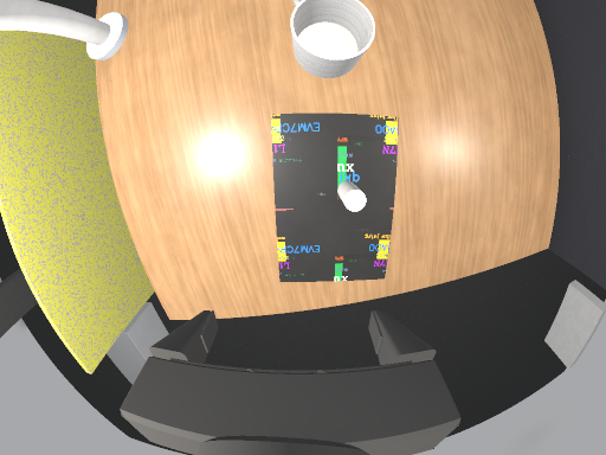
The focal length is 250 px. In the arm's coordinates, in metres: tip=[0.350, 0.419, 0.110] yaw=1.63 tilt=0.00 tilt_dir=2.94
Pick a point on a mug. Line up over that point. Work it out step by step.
Mug: at (330, 34)
Spot straight below the gripper: (297, 226)
Gap right in the image ≈ 0.047 m
Gap up in the image ≈ 0.263 m
Image right, in the arm's axes = (cos(yaw), sin(yaw)) = (cos(1.63), sin(1.63)) = (-0.059, 0.998)
Image up, in the arm's axes = (-sin(yaw), cos(yaw)) = (-0.998, -0.059)
Move = gap right · image right + gap up · image up = 0.047 · (-0.059, 0.998) + 0.263 · (-0.998, -0.059) = (-0.265, 0.031) m
Target = tip + move = (0.350, 0.419) + (-0.265, 0.031) = (0.085, 0.450) m
Distance to move = √((-0.265)² + 0.031²) = 0.267 m
Lined up to begin with (within 0.02 m)? 0.267 ≥ 0.02, so no
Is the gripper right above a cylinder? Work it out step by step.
Cylinder: at (352, 196)
Spot straight below the gripper: (297, 226)
Gap right in the image ≈ 0.060 m
Gap up in the image ≈ 0.054 m
Image right, in the arm's axes = (cos(yaw), sin(yaw)) = (cos(1.63), sin(1.63)) = (-0.059, 0.998)
Image up, in the arm's axes = (-sin(yaw), cos(yaw)) = (-0.998, -0.059)
Move = gap right · image right + gap up · image up = 0.060 · (-0.059, 0.998) + 0.054 · (-0.998, -0.059) = (-0.057, 0.057) m
Target = tip + move = (0.350, 0.419) + (-0.057, 0.057) = (0.293, 0.476) m
Distance to move = √((-0.057)² + 0.057²) = 0.081 m
Lined up (within 0.02 m)? 0.081 ≥ 0.02, so no
